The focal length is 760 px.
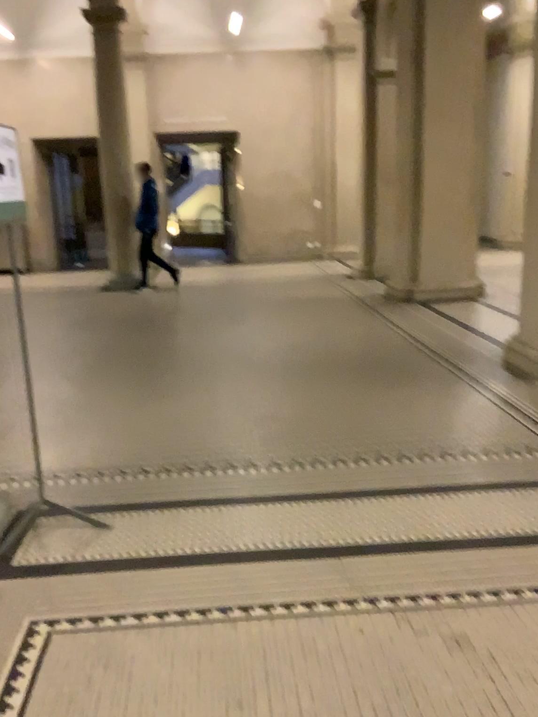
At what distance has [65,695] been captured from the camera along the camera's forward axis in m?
2.36

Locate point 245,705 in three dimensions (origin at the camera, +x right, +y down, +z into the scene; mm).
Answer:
(-73, 1071, 2293)

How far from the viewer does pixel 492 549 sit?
3.29 meters

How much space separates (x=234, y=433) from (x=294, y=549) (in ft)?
5.46

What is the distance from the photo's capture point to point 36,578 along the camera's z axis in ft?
10.2

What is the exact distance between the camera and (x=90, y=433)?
4.92m

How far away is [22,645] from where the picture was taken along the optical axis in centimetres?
264

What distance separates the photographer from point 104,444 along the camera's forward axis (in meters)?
4.74

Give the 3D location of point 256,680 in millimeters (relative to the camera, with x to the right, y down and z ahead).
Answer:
(-42, 1044, 2411)

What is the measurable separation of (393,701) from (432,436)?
8.60 feet

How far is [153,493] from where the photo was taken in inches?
158

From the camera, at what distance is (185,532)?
3538 mm

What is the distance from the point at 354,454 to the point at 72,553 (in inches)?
73.4

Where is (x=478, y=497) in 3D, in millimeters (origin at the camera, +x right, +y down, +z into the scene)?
(1066, 707, 3845)

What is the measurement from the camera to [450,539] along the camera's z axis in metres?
3.38

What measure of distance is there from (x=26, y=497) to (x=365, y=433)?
7.00 feet
